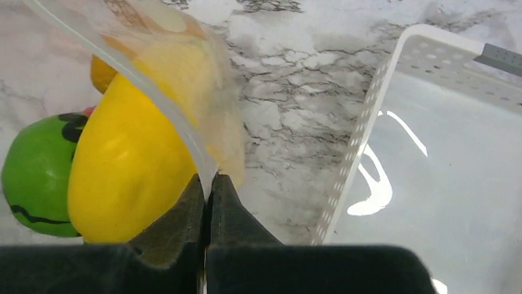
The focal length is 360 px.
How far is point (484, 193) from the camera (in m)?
0.358
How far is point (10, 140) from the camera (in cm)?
40.0
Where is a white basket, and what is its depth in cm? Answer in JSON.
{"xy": [428, 184], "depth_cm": 36.2}
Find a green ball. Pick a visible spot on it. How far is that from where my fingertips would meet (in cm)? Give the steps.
Where the fingertips would meet: at (214, 183), depth ~ 14.9 cm
Green ball: at (36, 169), depth ~ 19.7 cm
Forward = object depth - fingertip depth = 19.7 - 14.9 = 4.8 cm
Right of the fingertips ~ -10.0 cm
Down from the fingertips ~ -0.1 cm
Distance = sqrt(forward**2 + right**2 + down**2) = sqrt(4.8**2 + (-10.0)**2 + (-0.1)**2) = 11.1 cm
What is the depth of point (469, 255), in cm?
35.6
